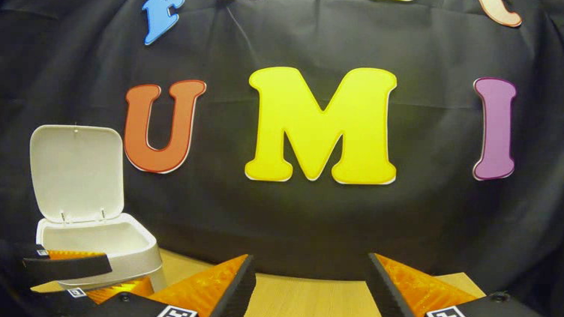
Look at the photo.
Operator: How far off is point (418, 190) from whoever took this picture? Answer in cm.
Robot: 50.4cm.
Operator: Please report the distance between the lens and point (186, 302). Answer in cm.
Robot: 8.7cm.
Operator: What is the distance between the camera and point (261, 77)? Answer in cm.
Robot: 60.9cm.
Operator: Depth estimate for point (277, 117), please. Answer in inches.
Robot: 23.3in.
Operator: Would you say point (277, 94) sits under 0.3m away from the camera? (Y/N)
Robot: N.
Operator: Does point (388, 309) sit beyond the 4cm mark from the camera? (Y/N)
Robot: Y.
